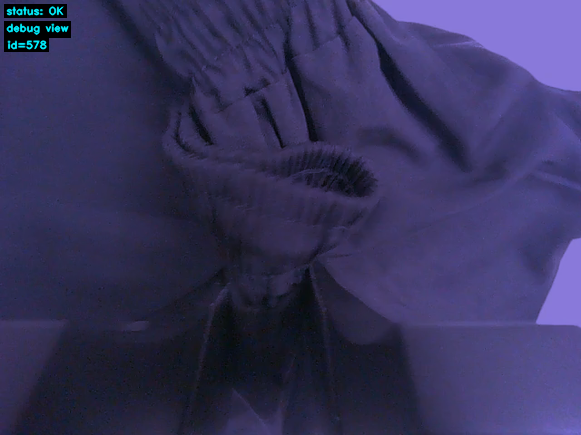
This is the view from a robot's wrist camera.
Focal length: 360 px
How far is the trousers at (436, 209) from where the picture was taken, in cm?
20.5 centimetres
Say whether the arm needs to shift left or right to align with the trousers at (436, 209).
right
